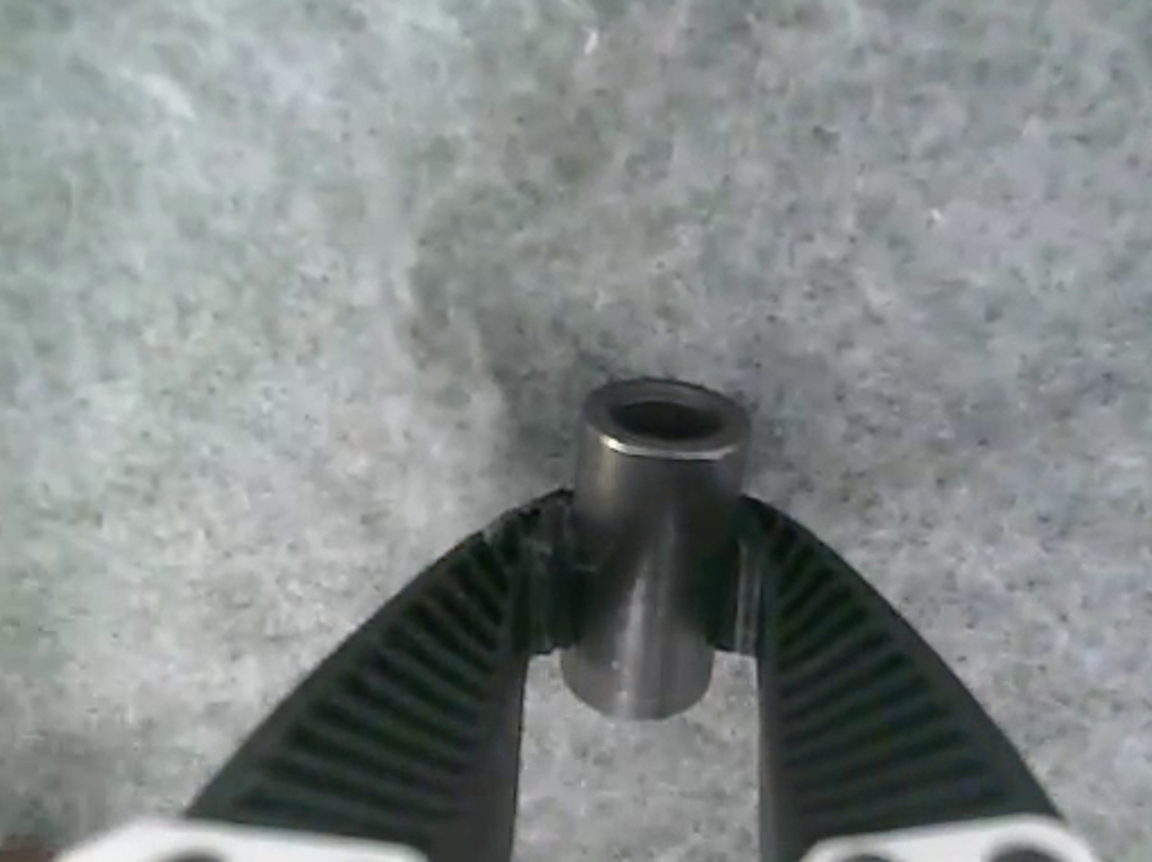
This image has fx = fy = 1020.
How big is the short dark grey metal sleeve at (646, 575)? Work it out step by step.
True span ≈ 4.0 cm
Endpoints: (629, 719), (671, 382)
Apparent span = √((671 - 629)² + (719 - 382)²) = 340 px
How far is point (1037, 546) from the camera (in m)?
0.127
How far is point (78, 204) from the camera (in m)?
0.120
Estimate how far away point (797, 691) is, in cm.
9.7
